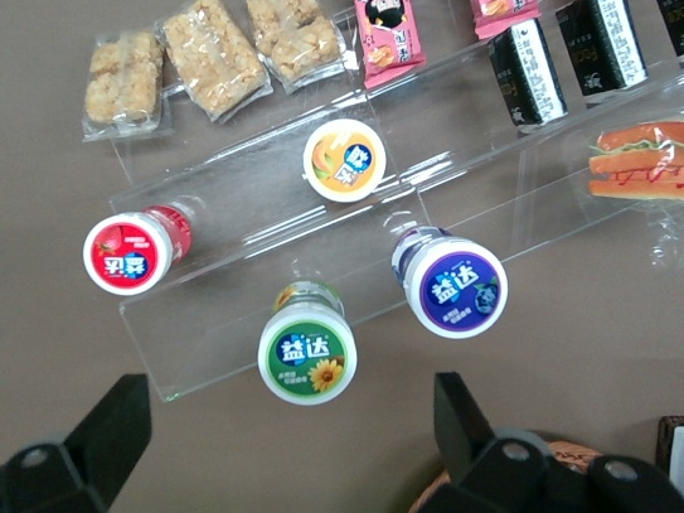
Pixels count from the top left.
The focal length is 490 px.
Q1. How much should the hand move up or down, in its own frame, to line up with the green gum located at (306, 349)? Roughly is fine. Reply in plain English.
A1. For the arm to point straight at the green gum located at (306, 349), its up/down shift in the end effector's frame is 4 centimeters down.

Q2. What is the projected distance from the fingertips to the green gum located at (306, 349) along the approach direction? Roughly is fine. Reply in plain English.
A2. The axial distance from the jaws to the green gum located at (306, 349) is 11 centimeters.

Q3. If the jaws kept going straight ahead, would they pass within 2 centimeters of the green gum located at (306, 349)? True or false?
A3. false

